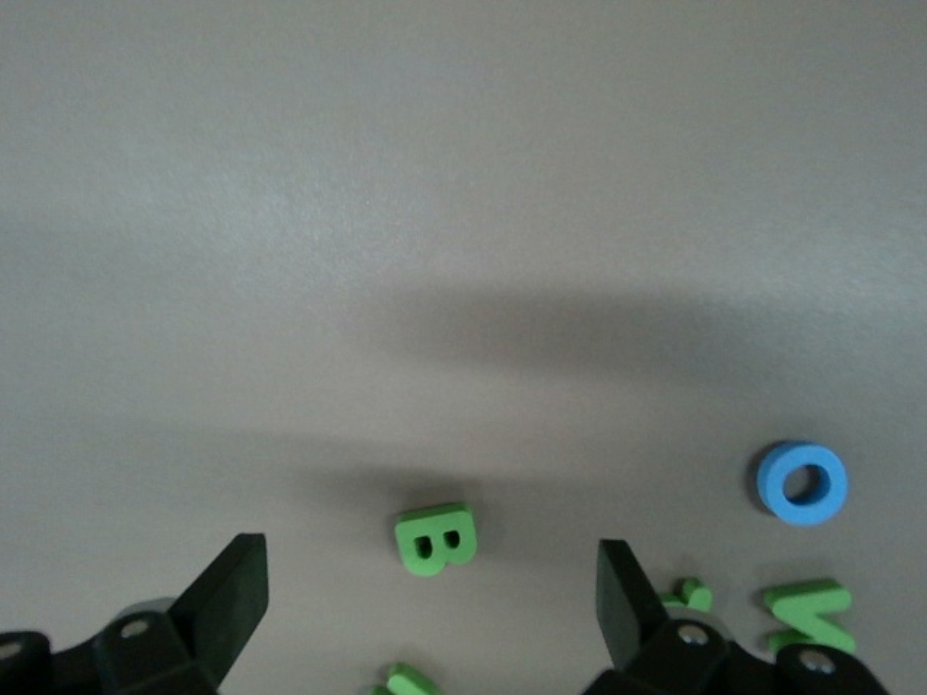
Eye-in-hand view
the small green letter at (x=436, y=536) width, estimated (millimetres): 32
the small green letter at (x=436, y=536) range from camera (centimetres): 22.6
